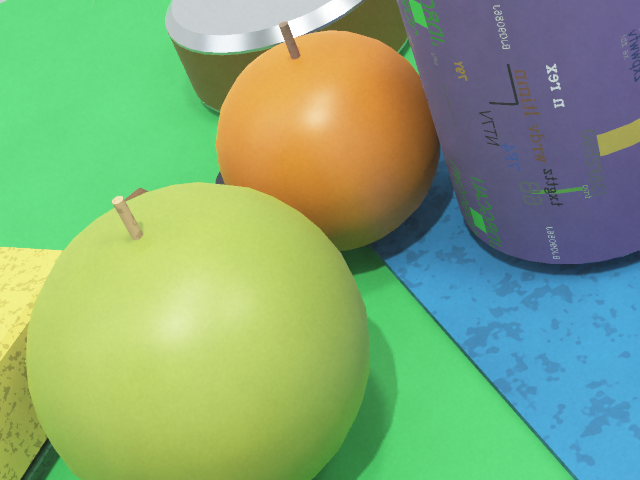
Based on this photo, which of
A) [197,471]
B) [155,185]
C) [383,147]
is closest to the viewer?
[197,471]

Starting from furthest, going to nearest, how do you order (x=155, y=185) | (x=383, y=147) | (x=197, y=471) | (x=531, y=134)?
(x=155, y=185), (x=383, y=147), (x=531, y=134), (x=197, y=471)

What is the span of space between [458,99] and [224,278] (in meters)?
0.074

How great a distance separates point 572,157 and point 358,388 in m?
0.072

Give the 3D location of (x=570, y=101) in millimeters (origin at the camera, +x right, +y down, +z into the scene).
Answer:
(55, -30, 244)

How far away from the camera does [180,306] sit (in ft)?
0.718

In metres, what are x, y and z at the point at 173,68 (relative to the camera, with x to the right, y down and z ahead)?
(-0.057, -0.067, 0.434)

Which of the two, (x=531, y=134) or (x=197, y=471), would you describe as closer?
(x=197, y=471)

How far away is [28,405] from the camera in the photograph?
28.3 centimetres

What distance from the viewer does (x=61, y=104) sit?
0.440m

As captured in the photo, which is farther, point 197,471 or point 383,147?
point 383,147

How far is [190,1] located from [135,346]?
0.667 feet

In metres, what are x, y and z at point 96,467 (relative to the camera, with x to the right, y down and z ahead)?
(-0.046, 0.047, 0.229)

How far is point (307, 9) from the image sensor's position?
0.361 m

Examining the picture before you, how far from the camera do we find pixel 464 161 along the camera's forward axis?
0.897 ft

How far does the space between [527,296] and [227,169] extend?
0.085 metres

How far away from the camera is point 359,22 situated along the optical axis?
1.197 feet

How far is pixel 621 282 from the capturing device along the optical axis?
0.275m

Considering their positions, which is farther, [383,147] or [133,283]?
[383,147]

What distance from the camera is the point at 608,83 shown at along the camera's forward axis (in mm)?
242

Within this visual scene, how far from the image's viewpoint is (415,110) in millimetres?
288

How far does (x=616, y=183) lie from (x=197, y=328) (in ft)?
0.349

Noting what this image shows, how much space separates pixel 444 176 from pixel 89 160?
14.2 centimetres
